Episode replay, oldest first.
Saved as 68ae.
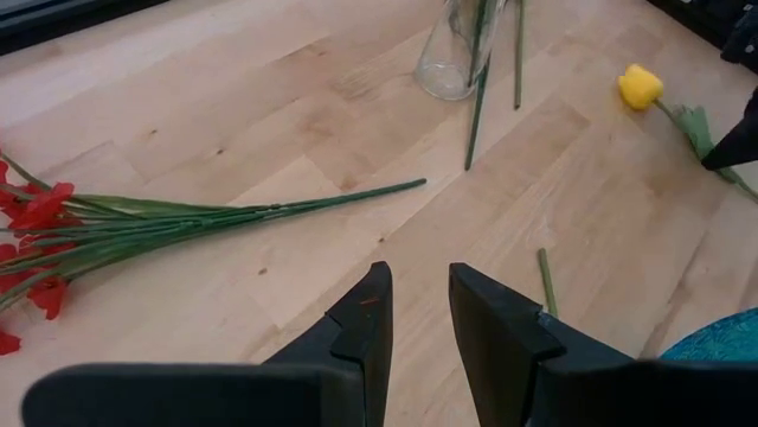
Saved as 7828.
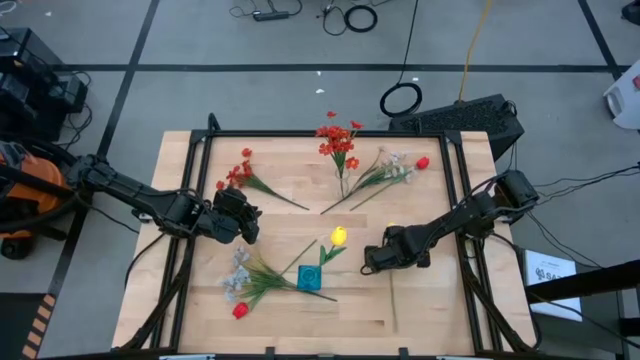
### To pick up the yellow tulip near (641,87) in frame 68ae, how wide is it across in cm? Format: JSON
{"result_cm": 4.5}

